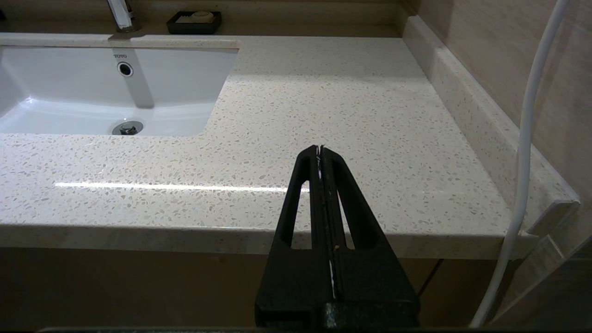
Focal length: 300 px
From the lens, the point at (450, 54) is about 367 mm away.
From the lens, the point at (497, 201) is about 246 mm away.
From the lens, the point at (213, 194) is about 256 mm away.
